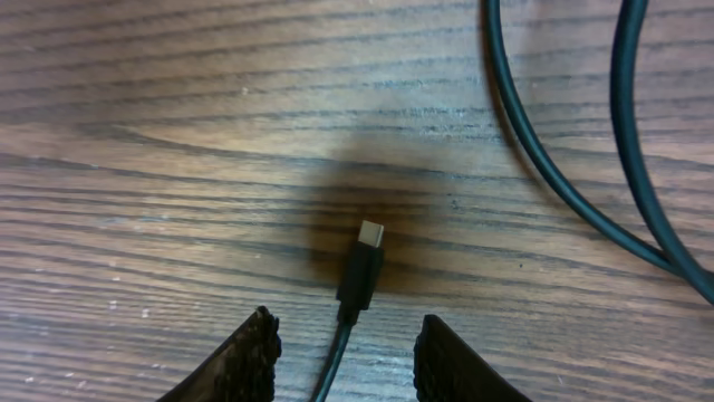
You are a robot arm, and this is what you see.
1. What depth would a depth sensor at the camera report for point x=235, y=305?
a: 0.089 metres b: 0.189 metres c: 0.130 metres
c
2. Would point x=461, y=251 be more than 0.08 metres from the camera in this shot?
a: Yes b: No
a
3. Determine the distance from point x=79, y=156 to point x=528, y=315.
a: 0.643 metres b: 0.411 metres c: 0.263 metres d: 0.168 metres
d
4. Looking at this photo, what's the depth of point x=94, y=334?
a: 0.392 metres b: 0.231 metres c: 0.136 metres d: 0.080 metres
c
5. How far into the scene is point x=191, y=362, counting from the camera?
a: 0.133 metres b: 0.061 metres
a
6. the depth at point x=528, y=315?
a: 0.221 metres b: 0.120 metres
b
7. What is the distance between the camera and point x=79, y=156?
a: 0.188 metres b: 0.132 metres c: 0.092 metres
b
8. Estimate how far from the lens point x=186, y=74 is.
a: 0.126 metres b: 0.029 metres c: 0.047 metres d: 0.077 metres
a
